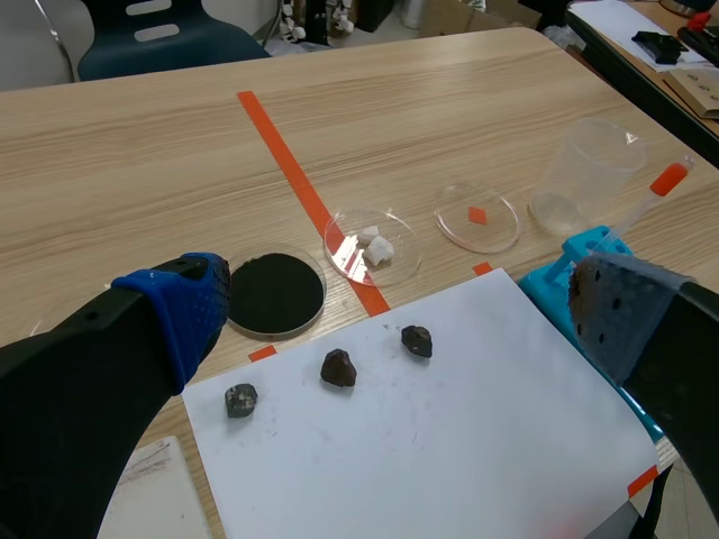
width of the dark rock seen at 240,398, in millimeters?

Somewhere near 21 mm.

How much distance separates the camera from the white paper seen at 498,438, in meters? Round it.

That's 0.32 m.

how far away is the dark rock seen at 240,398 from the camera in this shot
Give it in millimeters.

289 mm or so.

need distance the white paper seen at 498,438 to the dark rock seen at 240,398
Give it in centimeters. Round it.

Roughly 19 cm.

